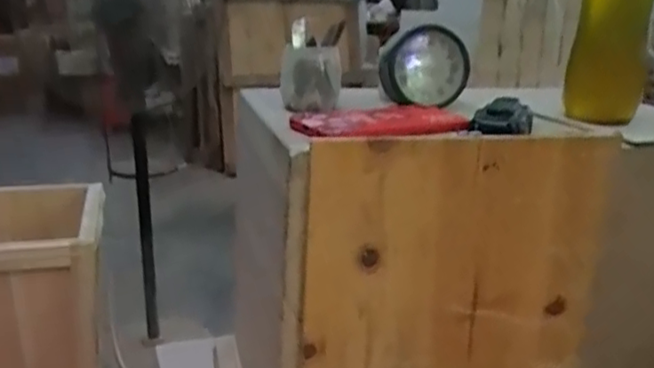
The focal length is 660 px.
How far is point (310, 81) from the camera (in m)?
0.68
